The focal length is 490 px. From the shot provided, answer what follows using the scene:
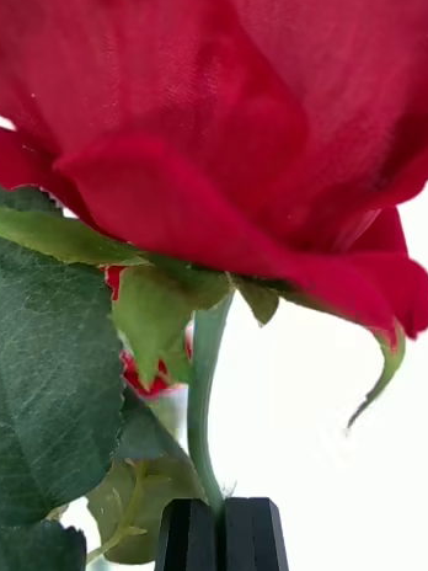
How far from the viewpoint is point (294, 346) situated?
0.310 meters

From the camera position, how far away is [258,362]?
313 mm

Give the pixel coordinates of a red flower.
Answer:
(231, 63)

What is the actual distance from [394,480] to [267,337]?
0.113 m

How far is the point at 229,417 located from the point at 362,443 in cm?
8.3

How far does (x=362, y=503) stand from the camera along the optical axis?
0.964ft

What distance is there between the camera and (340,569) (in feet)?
0.960

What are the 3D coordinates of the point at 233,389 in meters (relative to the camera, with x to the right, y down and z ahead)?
(0.012, 0.067, 0.314)

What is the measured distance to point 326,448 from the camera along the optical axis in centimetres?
30.0

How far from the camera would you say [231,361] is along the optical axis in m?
0.315

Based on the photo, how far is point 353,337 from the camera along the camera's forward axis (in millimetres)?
304

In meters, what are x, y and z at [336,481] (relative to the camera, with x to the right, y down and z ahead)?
(0.075, 0.120, 0.298)

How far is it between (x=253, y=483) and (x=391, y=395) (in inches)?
3.99

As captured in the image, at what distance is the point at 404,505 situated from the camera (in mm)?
290
